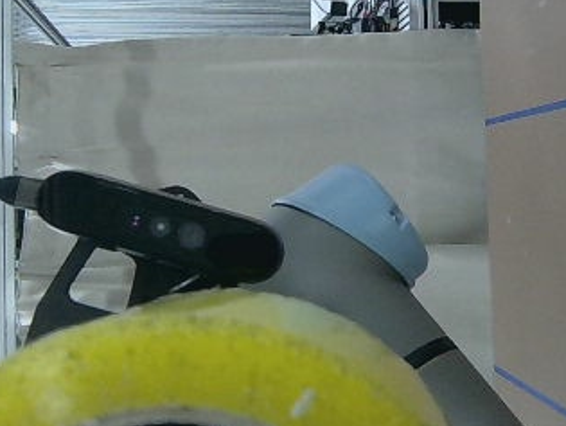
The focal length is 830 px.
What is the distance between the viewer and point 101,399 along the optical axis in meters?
0.131

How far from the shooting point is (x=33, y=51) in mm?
1833

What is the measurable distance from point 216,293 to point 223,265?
0.483 ft

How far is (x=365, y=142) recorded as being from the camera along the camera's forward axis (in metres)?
1.875

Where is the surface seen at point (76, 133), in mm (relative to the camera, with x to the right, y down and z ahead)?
(-439, -172, 1831)

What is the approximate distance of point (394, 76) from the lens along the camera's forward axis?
1.882 metres

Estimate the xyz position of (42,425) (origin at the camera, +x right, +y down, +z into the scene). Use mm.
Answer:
(-35, 31, 130)

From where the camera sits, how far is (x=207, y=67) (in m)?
1.856

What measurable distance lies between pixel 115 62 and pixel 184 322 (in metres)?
1.774

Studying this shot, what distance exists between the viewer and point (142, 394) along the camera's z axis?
13.0 centimetres

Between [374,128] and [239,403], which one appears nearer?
[239,403]

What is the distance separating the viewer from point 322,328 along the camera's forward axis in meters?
0.143

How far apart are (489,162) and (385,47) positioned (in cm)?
64.8

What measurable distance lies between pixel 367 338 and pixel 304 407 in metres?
0.028

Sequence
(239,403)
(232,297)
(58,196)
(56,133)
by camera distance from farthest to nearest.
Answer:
(56,133)
(58,196)
(232,297)
(239,403)

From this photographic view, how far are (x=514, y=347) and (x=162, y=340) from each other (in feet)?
3.922

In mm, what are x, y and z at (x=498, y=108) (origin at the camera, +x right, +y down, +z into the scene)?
(337, -163, 1265)

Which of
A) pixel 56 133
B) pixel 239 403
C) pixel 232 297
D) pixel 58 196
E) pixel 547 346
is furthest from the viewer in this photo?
pixel 56 133

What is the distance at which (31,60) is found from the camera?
1.832 meters

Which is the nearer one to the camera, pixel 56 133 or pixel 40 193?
pixel 40 193

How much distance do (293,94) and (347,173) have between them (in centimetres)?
144.3

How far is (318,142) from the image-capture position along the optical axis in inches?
73.51
